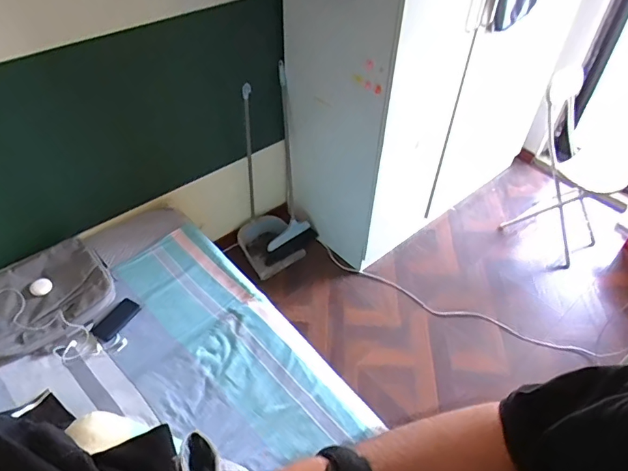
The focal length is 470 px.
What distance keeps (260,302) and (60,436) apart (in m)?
0.611

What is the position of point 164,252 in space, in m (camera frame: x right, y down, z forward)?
(-0.481, 0.054, 1.493)

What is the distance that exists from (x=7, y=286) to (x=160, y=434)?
0.845m

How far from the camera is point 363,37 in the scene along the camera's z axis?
1.471 m

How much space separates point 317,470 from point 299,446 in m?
0.781

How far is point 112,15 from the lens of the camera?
1631mm

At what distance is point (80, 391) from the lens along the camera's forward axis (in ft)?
3.910

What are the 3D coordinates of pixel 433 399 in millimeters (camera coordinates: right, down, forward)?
(424, 584, 1654)

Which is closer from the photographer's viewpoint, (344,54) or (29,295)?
(29,295)

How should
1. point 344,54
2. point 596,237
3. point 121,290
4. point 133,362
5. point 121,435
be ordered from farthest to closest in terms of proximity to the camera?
point 596,237
point 344,54
point 121,290
point 133,362
point 121,435

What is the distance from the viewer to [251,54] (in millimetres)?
1757

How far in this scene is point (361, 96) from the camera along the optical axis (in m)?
1.616

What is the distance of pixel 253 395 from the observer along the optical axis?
1.166 meters

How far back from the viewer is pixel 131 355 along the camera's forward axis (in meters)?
1.266

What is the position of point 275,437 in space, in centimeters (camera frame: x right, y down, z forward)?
(-9.1, 47.7, 109.5)

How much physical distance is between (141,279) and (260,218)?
69.1 cm

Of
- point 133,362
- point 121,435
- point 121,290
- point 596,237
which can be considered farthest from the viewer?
point 596,237

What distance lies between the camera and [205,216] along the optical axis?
1978 millimetres

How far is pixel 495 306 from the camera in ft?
6.006

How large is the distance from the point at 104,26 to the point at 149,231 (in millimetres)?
756

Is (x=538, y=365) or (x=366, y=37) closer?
(x=366, y=37)

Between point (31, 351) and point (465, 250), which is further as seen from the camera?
point (465, 250)

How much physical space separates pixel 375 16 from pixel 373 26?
0.109 ft
